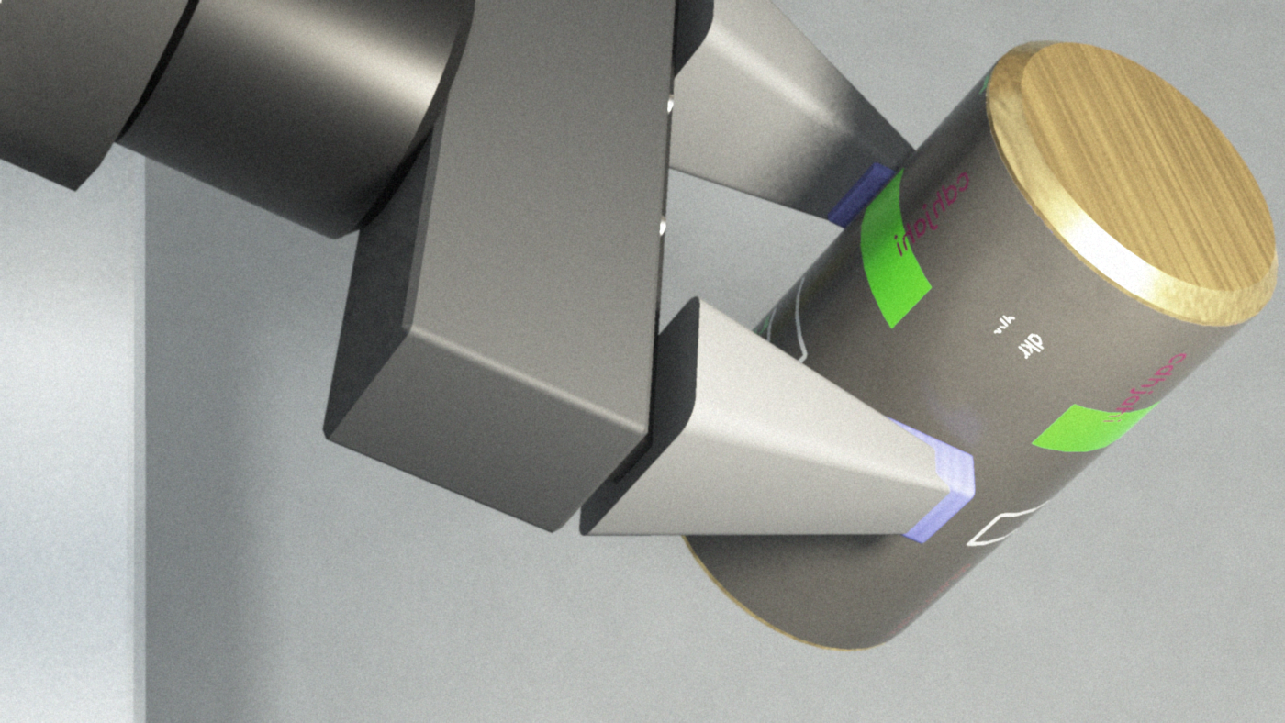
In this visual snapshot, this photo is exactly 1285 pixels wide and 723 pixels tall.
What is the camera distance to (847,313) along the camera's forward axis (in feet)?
1.554

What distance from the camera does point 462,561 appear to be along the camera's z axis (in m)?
1.546

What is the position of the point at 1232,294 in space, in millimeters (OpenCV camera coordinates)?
(104, -12, 447)

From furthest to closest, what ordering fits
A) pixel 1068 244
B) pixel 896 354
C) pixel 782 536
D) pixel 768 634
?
pixel 768 634, pixel 782 536, pixel 896 354, pixel 1068 244

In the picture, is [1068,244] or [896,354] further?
[896,354]

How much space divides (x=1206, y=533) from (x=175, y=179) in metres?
0.708

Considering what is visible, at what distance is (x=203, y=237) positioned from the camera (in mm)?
1660

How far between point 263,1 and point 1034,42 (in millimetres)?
145

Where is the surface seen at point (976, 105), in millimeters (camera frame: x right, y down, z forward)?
(60, -46, 455)

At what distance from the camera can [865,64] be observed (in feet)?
5.719

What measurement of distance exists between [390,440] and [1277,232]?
4.430 ft

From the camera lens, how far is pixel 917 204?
46.1 cm

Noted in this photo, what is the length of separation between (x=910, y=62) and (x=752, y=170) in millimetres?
1255

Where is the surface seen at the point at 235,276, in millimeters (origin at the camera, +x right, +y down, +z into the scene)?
(-265, -55, 1645)

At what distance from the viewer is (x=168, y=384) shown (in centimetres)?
160.3

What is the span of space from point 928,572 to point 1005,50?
1297mm

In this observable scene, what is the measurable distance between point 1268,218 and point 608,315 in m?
0.131

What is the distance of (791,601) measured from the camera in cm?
50.3

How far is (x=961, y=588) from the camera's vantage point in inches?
60.84

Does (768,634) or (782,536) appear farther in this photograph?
(768,634)

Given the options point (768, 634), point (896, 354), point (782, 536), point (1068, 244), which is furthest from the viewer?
point (768, 634)

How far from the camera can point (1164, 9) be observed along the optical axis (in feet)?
5.819

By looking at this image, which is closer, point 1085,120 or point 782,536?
point 1085,120
